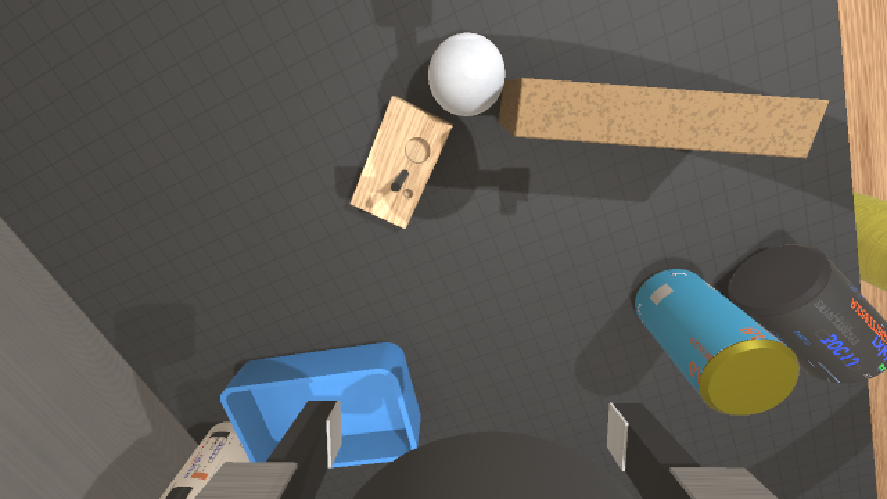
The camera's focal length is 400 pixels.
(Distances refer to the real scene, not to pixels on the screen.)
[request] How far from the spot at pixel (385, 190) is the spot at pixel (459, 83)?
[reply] 11.0 cm
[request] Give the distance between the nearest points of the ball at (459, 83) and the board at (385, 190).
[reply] 1.1 cm
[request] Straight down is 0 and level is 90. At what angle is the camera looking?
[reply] 22°
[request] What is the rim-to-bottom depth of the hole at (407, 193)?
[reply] 0.8 cm
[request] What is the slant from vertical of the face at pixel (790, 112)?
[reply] 90°
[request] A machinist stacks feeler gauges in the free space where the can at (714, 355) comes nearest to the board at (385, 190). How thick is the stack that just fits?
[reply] 22.6 cm
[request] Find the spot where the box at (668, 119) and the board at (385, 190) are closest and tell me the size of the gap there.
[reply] 3.8 cm
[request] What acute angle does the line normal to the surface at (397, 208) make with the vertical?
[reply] 0°
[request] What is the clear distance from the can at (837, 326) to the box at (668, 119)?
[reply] 11.8 cm
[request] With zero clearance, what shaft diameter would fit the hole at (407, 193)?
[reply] 0.9 cm
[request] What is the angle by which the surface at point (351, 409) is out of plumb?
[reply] 90°
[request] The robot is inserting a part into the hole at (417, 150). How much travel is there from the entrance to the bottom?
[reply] 0.8 cm
